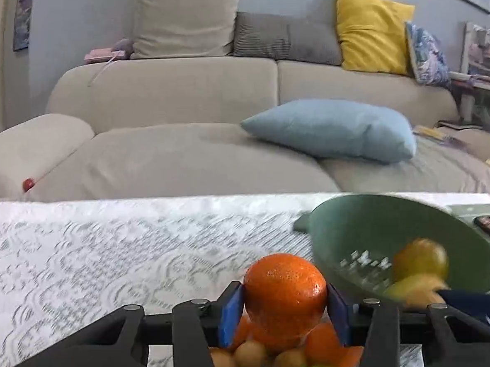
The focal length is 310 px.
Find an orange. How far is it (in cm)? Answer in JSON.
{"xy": [285, 288], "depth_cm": 13.7}
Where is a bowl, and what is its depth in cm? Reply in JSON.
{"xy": [345, 227], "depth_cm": 35.5}
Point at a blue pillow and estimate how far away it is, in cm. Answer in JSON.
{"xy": [319, 128], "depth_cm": 75.0}
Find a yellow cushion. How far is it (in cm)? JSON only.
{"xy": [370, 23], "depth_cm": 121.8}
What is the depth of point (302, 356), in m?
0.223
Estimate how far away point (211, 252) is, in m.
0.374
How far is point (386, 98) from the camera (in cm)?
131.7
